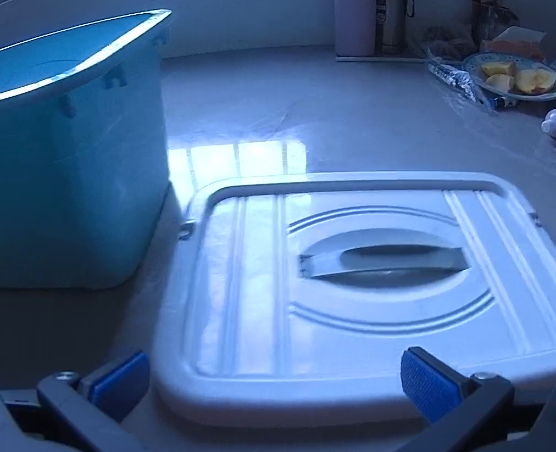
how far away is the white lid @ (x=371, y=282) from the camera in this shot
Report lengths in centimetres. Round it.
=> The depth is 28 cm.
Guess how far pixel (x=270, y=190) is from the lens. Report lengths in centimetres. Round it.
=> It's about 37 cm away.
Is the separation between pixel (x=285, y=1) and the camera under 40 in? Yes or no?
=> yes
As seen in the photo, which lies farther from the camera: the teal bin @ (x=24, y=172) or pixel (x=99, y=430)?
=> The teal bin @ (x=24, y=172) is the more distant one.
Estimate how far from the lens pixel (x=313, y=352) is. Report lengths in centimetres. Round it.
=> Pixel (x=313, y=352) sits about 24 cm away.
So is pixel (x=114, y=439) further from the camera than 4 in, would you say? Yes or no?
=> no
